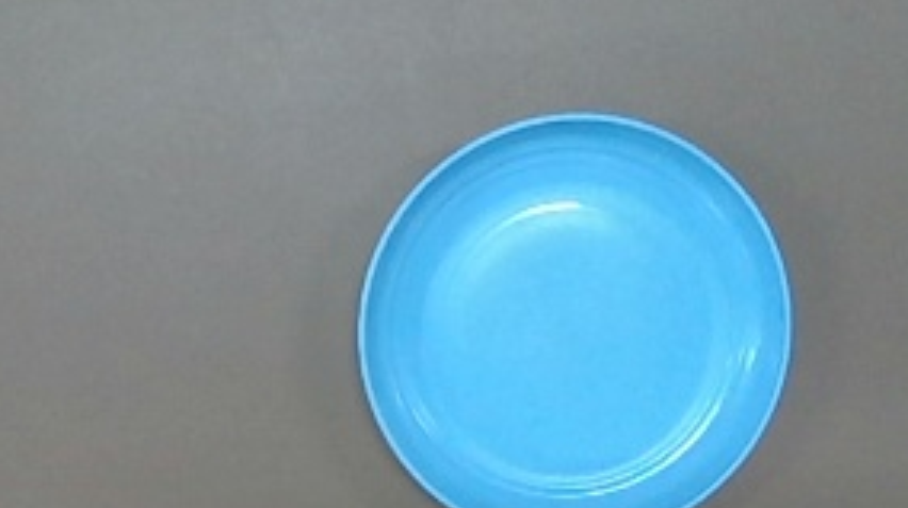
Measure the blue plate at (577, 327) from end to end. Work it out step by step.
Real size ≈ 19.8 cm
Opposite edges: (421, 484), (730, 175)
Size in pixels = sqrt((730 - 421)^2 + (484 - 175)^2) = 437 px
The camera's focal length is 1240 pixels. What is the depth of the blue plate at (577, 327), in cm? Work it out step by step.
Distance = focal length * real size / size in pixels = 1240 * 19.8 / 437 = 56.2 cm
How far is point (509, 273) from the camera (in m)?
0.577
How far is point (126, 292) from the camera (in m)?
0.590
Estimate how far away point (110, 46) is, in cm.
57.5
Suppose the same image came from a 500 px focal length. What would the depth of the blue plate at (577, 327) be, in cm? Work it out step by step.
Distance = focal length * real size / size in pixels = 500 * 19.8 / 437 = 22.7 cm
